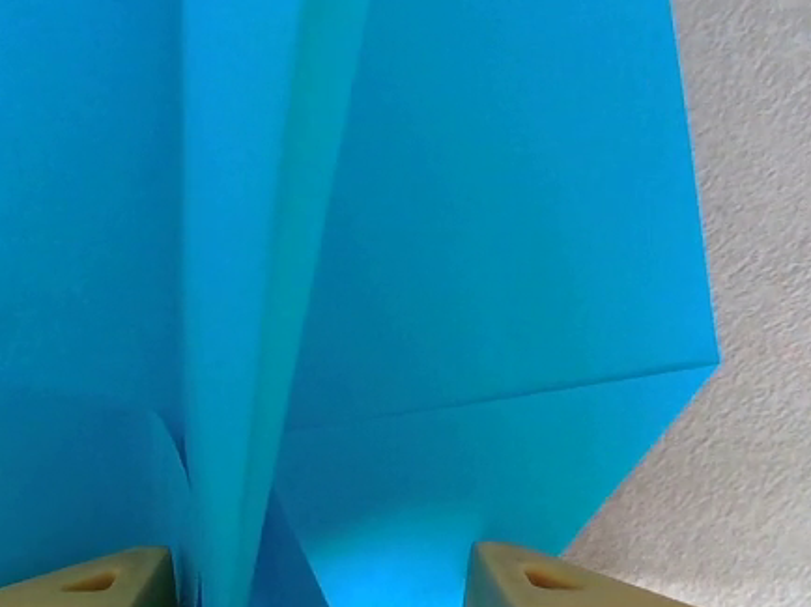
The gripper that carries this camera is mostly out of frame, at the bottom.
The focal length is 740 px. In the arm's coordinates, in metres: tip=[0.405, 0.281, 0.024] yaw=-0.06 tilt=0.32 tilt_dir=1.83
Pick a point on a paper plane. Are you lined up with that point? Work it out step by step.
Paper plane: at (471, 206)
Going straight down, the gripper lands at: (322, 578)
Offset right in the picture: about 0.017 m
Offset up in the picture: about 0.047 m
Picture right, in the arm's axes = (cos(yaw), sin(yaw)) = (cos(-0.06), sin(-0.06)) = (0.998, -0.060)
Picture up, in the arm's axes = (-sin(yaw), cos(yaw)) = (0.060, 0.998)
Move = offset right * picture right + offset up * picture up = 0.017 * (0.998, -0.060) + 0.047 * (0.060, 0.998) = (0.020, 0.046) m
Target = tip + move = (0.405, 0.281) + (0.020, 0.046) = (0.425, 0.327) m
Distance to move = sqrt(0.020^2 + 0.046^2) = 0.050 m
Lined up (within 0.02 m)? 0.050 >= 0.02, so no
